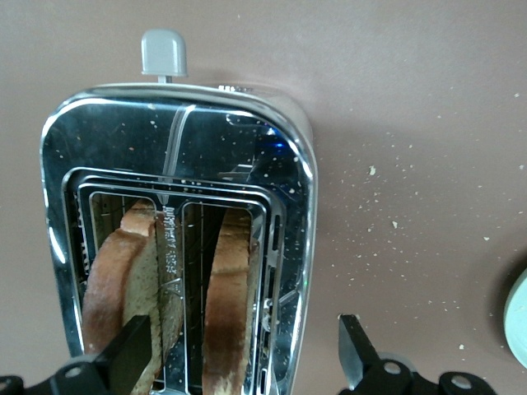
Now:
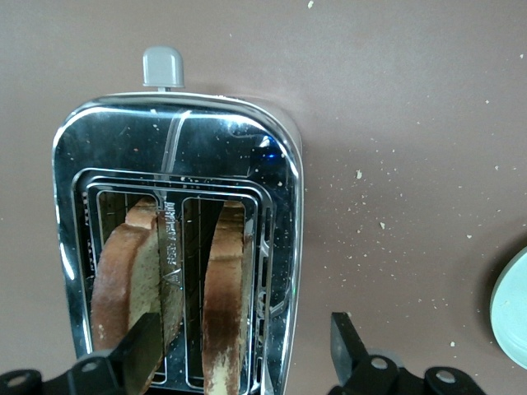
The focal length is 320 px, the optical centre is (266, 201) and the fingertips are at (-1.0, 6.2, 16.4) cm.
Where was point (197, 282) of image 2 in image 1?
[198, 288]
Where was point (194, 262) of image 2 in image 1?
[196, 268]
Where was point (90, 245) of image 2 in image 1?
[83, 247]
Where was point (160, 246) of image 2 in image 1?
[159, 253]
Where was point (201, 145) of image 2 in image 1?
[204, 145]
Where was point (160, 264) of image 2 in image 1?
[158, 272]
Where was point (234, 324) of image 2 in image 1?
[237, 347]
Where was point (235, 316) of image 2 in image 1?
[239, 339]
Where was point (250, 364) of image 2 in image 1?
[254, 375]
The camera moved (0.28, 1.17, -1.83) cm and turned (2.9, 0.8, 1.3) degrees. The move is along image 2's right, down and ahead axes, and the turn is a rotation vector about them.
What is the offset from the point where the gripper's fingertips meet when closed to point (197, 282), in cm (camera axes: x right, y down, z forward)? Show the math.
In image 1: (198, 288)
Lens distortion: small
With the camera's turn undone = (198, 288) rotated by (-2.9, -0.8, -1.3) degrees = (194, 308)
Disparity in y = 308 − 282 = 26 px
Pixels from centre = 308 − 201 = 107 px
Depth = (focal length × move down − pixels from centre × move ahead) ÷ disparity = (320 × 1.17 − 107 × (-1.83)) ÷ 26 = (374.4 − (-195.81)) ÷ 26 = 570.21 ÷ 26 = 21.9 cm
Right of the camera = (x − centre x) × depth ÷ focal length = (197 − 266) × 21.9 ÷ 320 = -4.7 cm
Down from the camera = (y − centre y) × depth ÷ focal length = (282 − 201) × 21.9 ÷ 320 = 5.5 cm
From the fingertips = (right, down, depth) − fingertips = (-4.7, 5.5, 21.9) − (-1.0, 6.2, 16.4) = (-3.7, -0.7, 5.5) cm
Between the fingers? no
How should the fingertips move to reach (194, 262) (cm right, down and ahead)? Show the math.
In image 1: (196, 268)
Lens distortion: small
With the camera's turn undone = (196, 268) rotated by (-2.9, -0.8, -1.3) degrees = (192, 287)
Disparity in y = 287 − 262 = 25 px
Pixels from centre = 287 − 201 = 86 px
Depth = (focal length × move down − pixels from centre × move ahead) ÷ disparity = (320 × 1.17 − 86 × (-1.83)) ÷ 25 = (374.4 − (-157.38)) ÷ 25 = 531.78 ÷ 25 = 21.3 cm
Right of the camera = (x − centre x) × depth ÷ focal length = (194 − 266) × 21.3 ÷ 320 = -4.8 cm
Down from the camera = (y − centre y) × depth ÷ focal length = (262 − 201) × 21.3 ÷ 320 = 4.1 cm
From the fingertips = (right, down, depth) − fingertips = (-4.8, 4.1, 21.3) − (-1.0, 6.2, 16.4) = (-3.8, -2.1, 4.9) cm
Between the fingers? no
